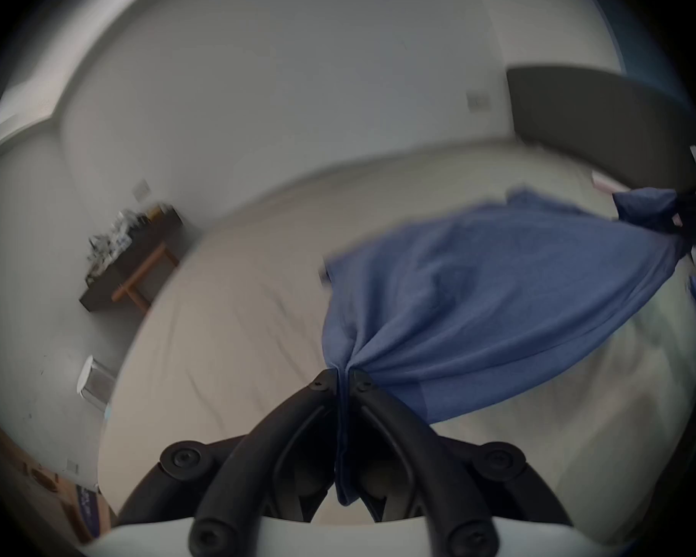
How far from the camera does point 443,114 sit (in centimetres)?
90.2

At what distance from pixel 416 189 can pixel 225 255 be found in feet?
2.186

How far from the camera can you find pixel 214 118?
2.620 feet

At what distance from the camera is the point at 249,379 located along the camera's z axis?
0.951ft

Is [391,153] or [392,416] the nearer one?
[392,416]

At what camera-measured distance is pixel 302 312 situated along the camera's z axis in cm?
36.5

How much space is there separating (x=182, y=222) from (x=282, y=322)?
4.465ft

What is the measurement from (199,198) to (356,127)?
1.016 metres

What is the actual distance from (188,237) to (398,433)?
65.83 inches

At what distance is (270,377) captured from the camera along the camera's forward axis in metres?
0.283

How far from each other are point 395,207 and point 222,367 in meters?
0.537

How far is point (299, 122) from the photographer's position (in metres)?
0.905

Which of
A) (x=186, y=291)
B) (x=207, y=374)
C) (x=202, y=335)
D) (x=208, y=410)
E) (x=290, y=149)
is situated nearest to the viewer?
(x=208, y=410)

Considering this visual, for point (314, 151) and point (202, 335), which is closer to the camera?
point (202, 335)

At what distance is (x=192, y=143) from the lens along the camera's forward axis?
85.9 cm

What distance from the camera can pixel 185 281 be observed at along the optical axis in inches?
25.50

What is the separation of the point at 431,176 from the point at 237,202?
3.534 feet

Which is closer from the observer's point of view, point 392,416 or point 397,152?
point 392,416

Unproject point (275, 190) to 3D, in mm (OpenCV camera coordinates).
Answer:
(-410, -504, 1125)

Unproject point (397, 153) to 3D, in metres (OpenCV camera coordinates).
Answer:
(0.257, -0.636, 0.972)

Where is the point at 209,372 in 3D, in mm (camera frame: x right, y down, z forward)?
(-251, 172, 318)

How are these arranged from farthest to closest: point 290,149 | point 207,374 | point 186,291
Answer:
1. point 290,149
2. point 186,291
3. point 207,374

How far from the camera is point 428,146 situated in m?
0.962
